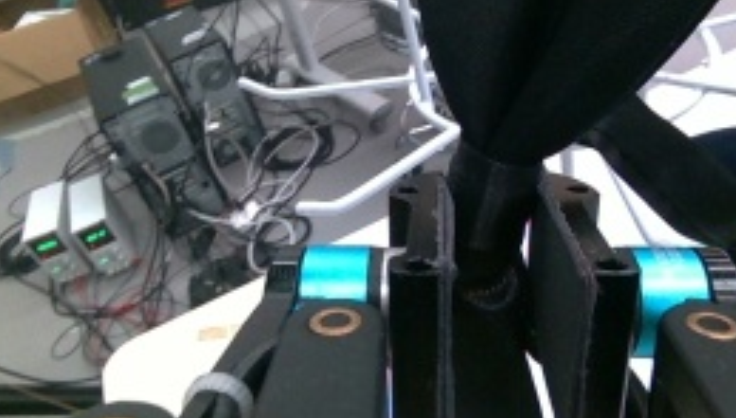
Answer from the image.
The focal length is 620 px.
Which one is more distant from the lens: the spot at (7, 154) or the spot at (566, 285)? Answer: spot at (7, 154)
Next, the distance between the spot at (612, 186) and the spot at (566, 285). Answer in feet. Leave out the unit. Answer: 1.3
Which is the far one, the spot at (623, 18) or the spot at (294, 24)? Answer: spot at (294, 24)
